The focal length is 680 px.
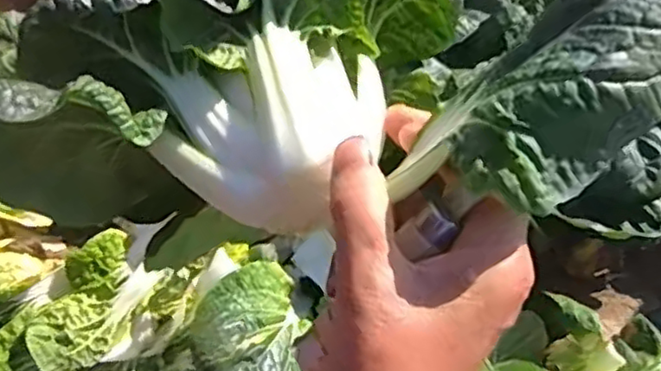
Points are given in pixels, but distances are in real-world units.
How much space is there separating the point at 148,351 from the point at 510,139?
47.3 cm

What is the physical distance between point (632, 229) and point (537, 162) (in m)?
0.401

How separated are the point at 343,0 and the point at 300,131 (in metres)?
0.056

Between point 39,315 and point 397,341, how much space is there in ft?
1.535

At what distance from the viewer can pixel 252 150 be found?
0.265 metres

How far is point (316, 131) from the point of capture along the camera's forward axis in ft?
0.868

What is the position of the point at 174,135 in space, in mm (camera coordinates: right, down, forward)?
(-65, -21, 275)

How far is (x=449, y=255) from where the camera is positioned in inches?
9.71

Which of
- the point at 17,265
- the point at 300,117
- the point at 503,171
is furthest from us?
the point at 17,265

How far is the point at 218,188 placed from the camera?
0.272 meters

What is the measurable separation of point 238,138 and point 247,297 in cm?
32.9

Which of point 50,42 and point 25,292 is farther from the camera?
point 25,292

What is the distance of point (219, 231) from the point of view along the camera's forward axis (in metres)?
0.421

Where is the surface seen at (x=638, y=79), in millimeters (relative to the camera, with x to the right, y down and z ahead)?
(94, -32, 217)

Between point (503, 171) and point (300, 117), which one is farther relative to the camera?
point (300, 117)

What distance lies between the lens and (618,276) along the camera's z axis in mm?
684

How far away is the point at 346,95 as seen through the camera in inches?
10.85

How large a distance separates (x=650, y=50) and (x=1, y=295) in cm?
51.4

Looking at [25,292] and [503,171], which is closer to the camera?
[503,171]

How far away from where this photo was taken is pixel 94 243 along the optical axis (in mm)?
598

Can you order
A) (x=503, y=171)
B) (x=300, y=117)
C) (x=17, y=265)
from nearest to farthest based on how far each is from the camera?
1. (x=503, y=171)
2. (x=300, y=117)
3. (x=17, y=265)

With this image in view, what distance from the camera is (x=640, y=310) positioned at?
67.2cm

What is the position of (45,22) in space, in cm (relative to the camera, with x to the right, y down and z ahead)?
(-11.4, -6.5, 26.3)
